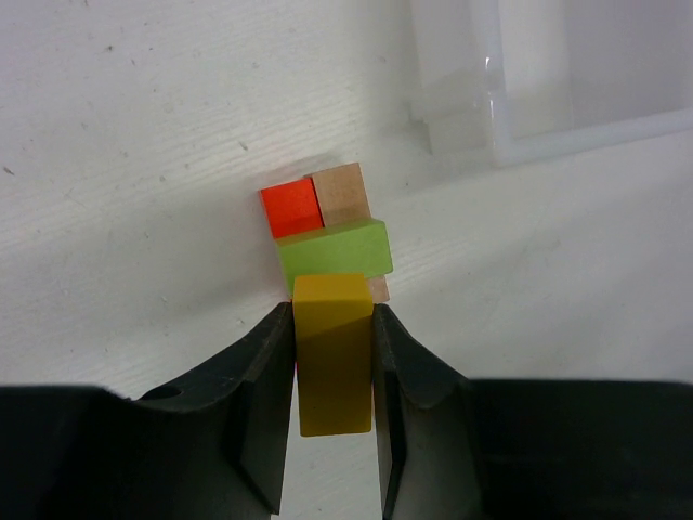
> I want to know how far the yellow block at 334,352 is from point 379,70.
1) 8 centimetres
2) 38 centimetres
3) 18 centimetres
3
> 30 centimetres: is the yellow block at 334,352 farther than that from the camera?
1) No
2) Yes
1
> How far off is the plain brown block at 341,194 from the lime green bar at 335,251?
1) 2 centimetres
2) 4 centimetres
2
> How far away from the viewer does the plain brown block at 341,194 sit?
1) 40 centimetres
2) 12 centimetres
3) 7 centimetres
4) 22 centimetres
4
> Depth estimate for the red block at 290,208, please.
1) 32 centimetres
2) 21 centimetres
2
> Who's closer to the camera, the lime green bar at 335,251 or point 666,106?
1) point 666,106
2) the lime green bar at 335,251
2
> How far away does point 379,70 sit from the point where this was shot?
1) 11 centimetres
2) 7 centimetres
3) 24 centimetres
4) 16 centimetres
3
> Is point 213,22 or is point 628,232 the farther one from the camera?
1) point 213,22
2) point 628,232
2
